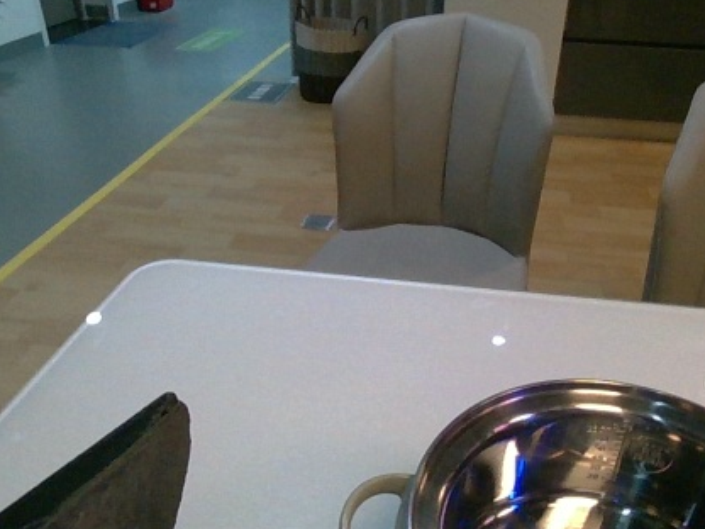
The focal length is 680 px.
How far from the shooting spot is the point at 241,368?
0.70m

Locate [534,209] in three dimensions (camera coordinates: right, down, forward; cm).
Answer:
(39.6, -11.9, 144.6)

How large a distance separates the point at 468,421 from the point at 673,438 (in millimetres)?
130

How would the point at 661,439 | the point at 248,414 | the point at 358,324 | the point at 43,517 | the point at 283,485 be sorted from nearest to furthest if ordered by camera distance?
the point at 43,517
the point at 661,439
the point at 283,485
the point at 248,414
the point at 358,324

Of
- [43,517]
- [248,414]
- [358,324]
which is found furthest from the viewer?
[358,324]

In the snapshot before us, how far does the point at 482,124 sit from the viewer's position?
1484 millimetres

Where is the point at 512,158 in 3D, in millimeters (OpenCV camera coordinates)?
(344, -226, 1435)

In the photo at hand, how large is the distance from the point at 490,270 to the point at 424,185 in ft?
0.93

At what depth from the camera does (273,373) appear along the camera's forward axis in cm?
68.8

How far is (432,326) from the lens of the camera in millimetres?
755

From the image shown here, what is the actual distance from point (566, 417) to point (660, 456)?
0.206 feet

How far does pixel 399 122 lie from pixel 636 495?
47.96 inches

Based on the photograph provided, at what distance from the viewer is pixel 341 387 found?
67.0 cm

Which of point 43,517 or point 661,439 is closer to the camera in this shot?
point 43,517

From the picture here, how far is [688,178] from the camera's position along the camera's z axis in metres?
1.07

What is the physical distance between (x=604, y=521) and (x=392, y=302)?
1.333 feet

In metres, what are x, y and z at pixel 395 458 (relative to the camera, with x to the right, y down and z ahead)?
(0.038, 0.168, 0.581)

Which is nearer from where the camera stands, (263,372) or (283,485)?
(283,485)

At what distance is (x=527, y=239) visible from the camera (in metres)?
1.49

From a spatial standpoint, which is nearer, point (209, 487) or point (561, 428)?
point (561, 428)

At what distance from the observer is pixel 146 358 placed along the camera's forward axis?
0.71 metres

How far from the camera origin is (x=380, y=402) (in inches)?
25.51

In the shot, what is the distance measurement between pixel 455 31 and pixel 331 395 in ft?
3.46
